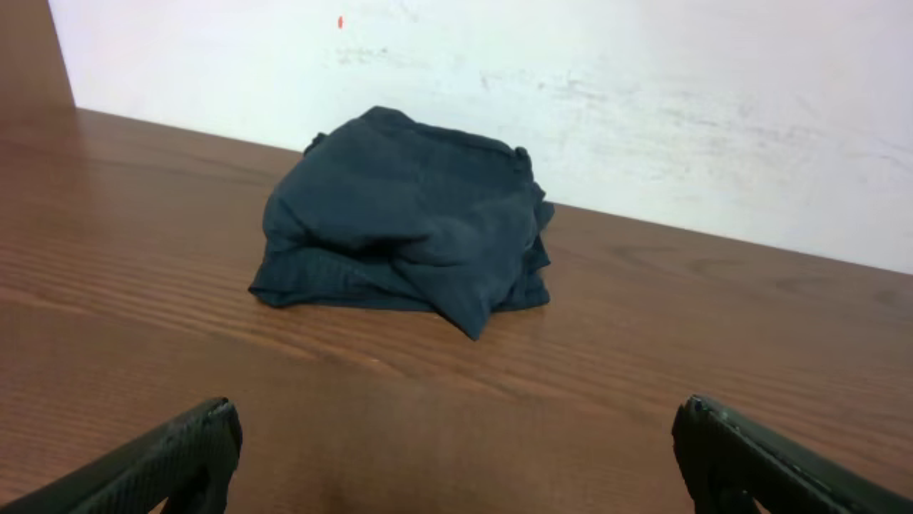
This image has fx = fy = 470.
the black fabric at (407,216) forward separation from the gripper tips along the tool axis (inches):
9.9
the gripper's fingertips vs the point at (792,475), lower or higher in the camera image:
higher
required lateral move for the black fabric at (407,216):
left
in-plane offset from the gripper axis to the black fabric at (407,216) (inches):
left 1.5 / down 2.1
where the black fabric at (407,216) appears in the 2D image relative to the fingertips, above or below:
above
